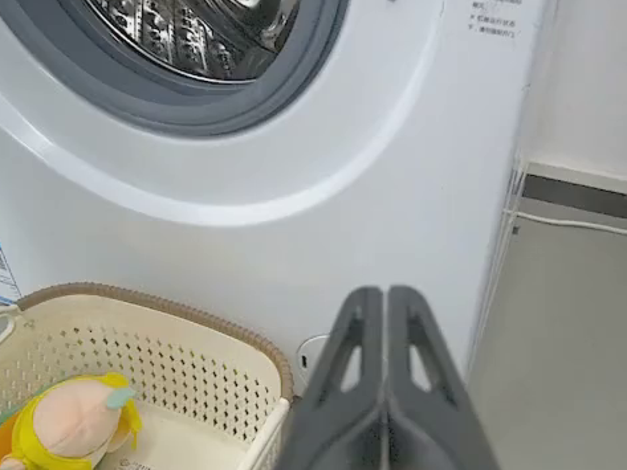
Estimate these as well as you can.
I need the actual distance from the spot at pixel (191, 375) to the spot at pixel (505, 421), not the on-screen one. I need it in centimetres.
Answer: Approx. 35.3 centimetres.
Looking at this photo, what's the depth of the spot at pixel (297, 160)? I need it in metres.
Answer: Approx. 0.558 metres.
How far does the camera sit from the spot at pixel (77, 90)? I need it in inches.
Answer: Approx. 24.5 inches.
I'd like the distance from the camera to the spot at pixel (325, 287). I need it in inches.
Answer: Approx. 23.6 inches.
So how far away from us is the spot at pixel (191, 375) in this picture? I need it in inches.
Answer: Approx. 26.7 inches.
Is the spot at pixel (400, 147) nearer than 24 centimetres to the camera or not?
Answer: Nope.
